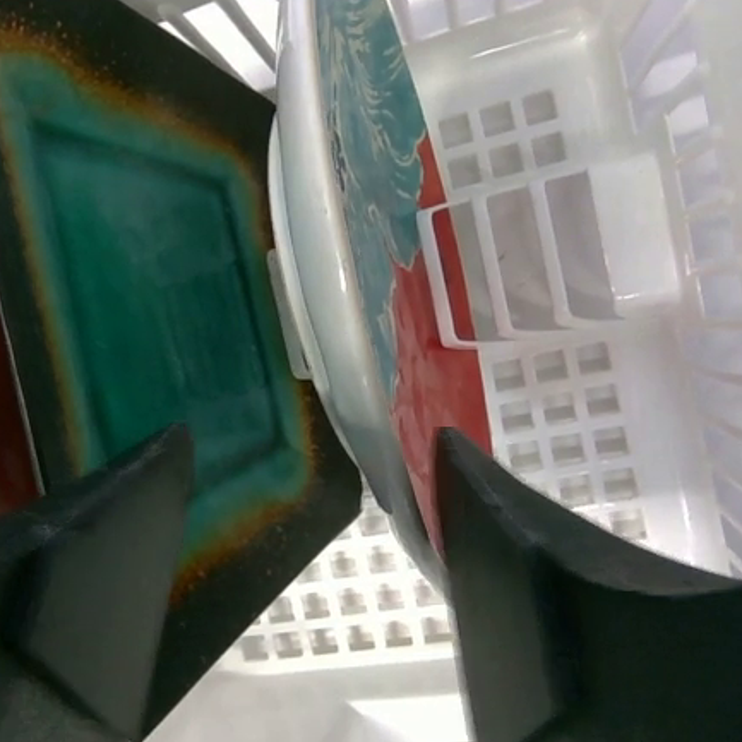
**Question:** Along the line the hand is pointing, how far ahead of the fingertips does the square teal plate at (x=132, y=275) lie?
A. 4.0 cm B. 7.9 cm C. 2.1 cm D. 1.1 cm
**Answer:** B. 7.9 cm

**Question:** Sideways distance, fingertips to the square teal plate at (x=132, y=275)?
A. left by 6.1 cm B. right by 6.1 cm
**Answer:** A. left by 6.1 cm

